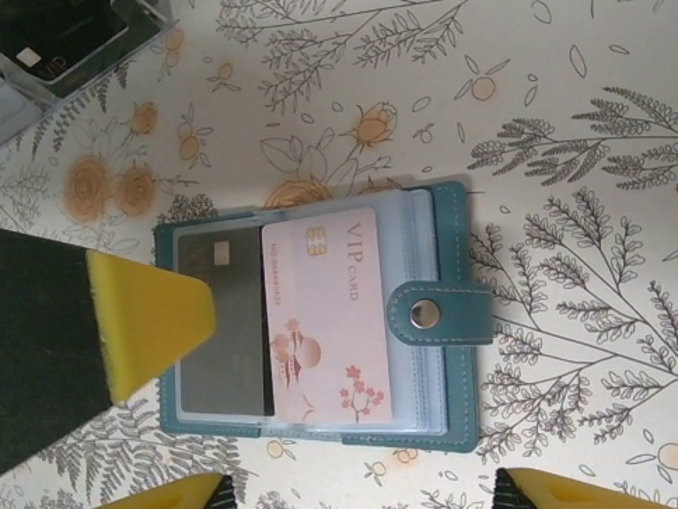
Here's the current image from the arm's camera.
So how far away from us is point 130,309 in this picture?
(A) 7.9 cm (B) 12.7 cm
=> B
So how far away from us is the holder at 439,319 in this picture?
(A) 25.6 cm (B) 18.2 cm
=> B
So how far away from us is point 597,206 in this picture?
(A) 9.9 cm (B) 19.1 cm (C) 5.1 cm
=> B
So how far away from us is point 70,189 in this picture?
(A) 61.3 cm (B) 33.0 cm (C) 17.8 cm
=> B
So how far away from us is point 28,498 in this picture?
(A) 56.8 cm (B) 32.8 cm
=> B
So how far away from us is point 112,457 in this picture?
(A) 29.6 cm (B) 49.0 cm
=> A
